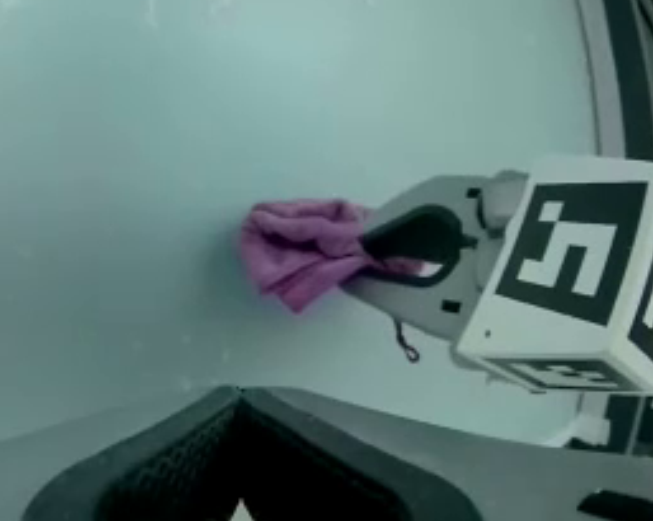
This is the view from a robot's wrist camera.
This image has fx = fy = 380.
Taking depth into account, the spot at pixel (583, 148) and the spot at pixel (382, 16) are 555 millimetres apart.
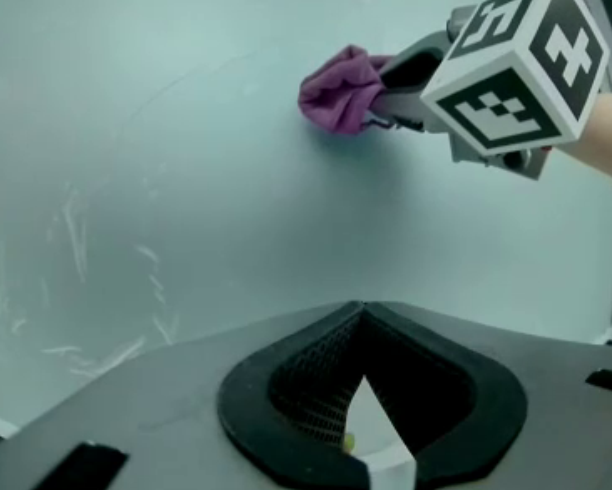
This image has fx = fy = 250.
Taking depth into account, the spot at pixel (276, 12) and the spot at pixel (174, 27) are 116 millimetres apart.
